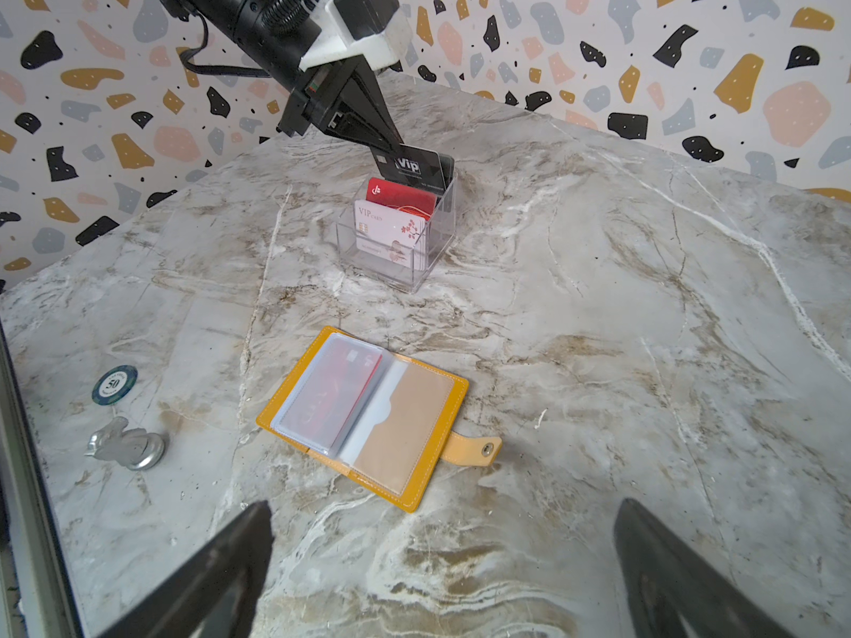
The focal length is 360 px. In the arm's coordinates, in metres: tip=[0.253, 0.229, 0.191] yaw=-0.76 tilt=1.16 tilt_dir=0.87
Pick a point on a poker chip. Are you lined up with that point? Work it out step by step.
Poker chip: pixel (113, 386)
Going straight down, the gripper lands at: (475, 585)
Gap right in the image ≈ -0.344 m
Gap up in the image ≈ 0.154 m
Image right, in the arm's axes = (cos(yaw), sin(yaw)) = (cos(-0.76), sin(-0.76)) = (0.725, -0.689)
Image up, in the arm's axes = (-sin(yaw), cos(yaw)) = (0.689, 0.725)
Move = gap right × image right + gap up × image up = -0.344 × (0.725, -0.689) + 0.154 × (0.689, 0.725) = (-0.143, 0.349) m
Target = tip + move = (0.253, 0.229) + (-0.143, 0.349) = (0.110, 0.578) m
Length of the move = √((-0.143)² + 0.349²) = 0.377 m
Lined up (within 0.02 m)? 0.377 ≥ 0.02, so no
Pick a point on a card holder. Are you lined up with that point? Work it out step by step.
Card holder: pixel (400, 437)
Going straight down, the gripper lands at: (475, 585)
Gap right in the image ≈ -0.052 m
Gap up in the image ≈ 0.090 m
Image right, in the arm's axes = (cos(yaw), sin(yaw)) = (cos(-0.76), sin(-0.76)) = (0.725, -0.689)
Image up, in the arm's axes = (-sin(yaw), cos(yaw)) = (0.689, 0.725)
Move = gap right × image right + gap up × image up = -0.052 × (0.725, -0.689) + 0.090 × (0.689, 0.725) = (0.024, 0.101) m
Target = tip + move = (0.253, 0.229) + (0.024, 0.101) = (0.277, 0.330) m
Length of the move = √(0.024² + 0.101²) = 0.104 m
Lined up (within 0.02 m)? 0.104 ≥ 0.02, so no
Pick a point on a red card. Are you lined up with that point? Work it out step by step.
Red card: pixel (397, 195)
Going straight down, the gripper lands at: (475, 585)
Gap right in the image ≈ -0.062 m
Gap up in the image ≈ 0.321 m
Image right, in the arm's axes = (cos(yaw), sin(yaw)) = (cos(-0.76), sin(-0.76)) = (0.725, -0.689)
Image up, in the arm's axes = (-sin(yaw), cos(yaw)) = (0.689, 0.725)
Move = gap right × image right + gap up × image up = -0.062 × (0.725, -0.689) + 0.321 × (0.689, 0.725) = (0.176, 0.275) m
Target = tip + move = (0.253, 0.229) + (0.176, 0.275) = (0.429, 0.504) m
Length of the move = √(0.176² + 0.275²) = 0.326 m
Lined up (within 0.02 m)? 0.326 ≥ 0.02, so no
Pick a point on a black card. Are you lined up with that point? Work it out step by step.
Black card: pixel (422, 169)
Going straight down, the gripper lands at: (475, 585)
Gap right in the image ≈ -0.033 m
Gap up in the image ≈ 0.341 m
Image right, in the arm's axes = (cos(yaw), sin(yaw)) = (cos(-0.76), sin(-0.76)) = (0.725, -0.689)
Image up, in the arm's axes = (-sin(yaw), cos(yaw)) = (0.689, 0.725)
Move = gap right × image right + gap up × image up = -0.033 × (0.725, -0.689) + 0.341 × (0.689, 0.725) = (0.211, 0.270) m
Target = tip + move = (0.253, 0.229) + (0.211, 0.270) = (0.464, 0.499) m
Length of the move = √(0.211² + 0.270²) = 0.343 m
Lined up (within 0.02 m)? 0.343 ≥ 0.02, so no
